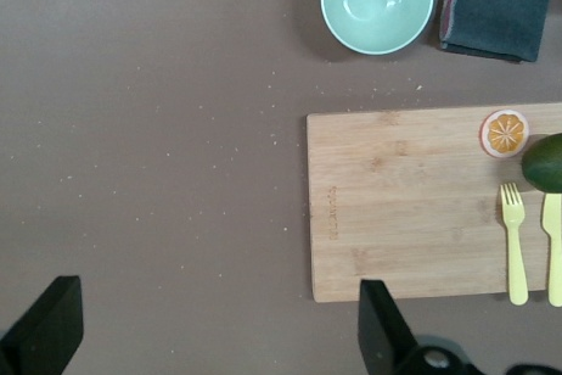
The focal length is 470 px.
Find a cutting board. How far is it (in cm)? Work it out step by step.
Pixel: (405, 205)
Edges: (444, 109), (452, 295)
Apparent size = sqrt((452 - 444)**2 + (295 - 109)**2) = 186 px
True size ~ 23.7 cm
Depth = focal length * true size / apparent size = 470 * 23.7 / 186 = 59.9 cm
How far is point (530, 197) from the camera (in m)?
0.57
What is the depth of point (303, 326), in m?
0.61
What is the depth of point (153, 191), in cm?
58.6
